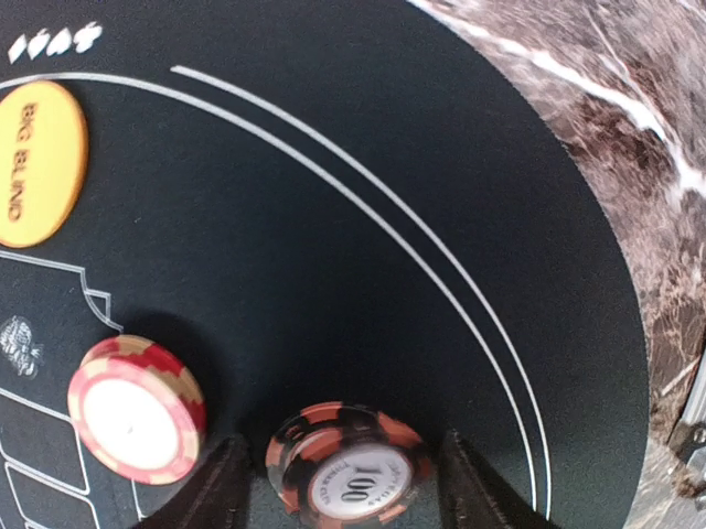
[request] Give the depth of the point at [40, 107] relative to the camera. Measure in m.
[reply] 0.079
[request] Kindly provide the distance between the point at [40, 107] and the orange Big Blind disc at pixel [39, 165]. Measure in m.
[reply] 0.018
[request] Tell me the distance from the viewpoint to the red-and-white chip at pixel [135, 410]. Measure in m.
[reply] 0.080
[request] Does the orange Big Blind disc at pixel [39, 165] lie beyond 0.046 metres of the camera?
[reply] Yes.
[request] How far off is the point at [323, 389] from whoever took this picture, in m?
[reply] 0.093
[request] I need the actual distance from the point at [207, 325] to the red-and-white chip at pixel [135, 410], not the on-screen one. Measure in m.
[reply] 0.030
